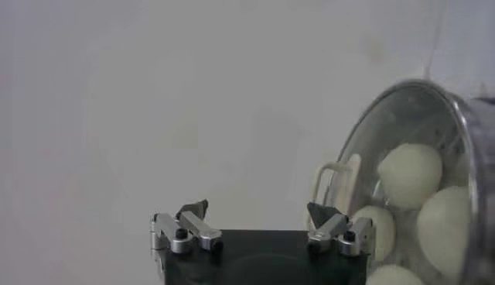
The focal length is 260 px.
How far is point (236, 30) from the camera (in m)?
0.614
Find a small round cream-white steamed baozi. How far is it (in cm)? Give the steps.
Position in the image: (410, 167)
Edges: (386, 199), (434, 149)
Size in the image = sqrt((434 - 386)^2 + (199 - 149)^2) = 69 px
Physical size: about 8.2 cm
Distance = focal length * physical size / size in the image = 260 * 8.2 / 69 = 30.9 cm
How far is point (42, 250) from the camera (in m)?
0.613
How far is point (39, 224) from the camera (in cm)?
61.8
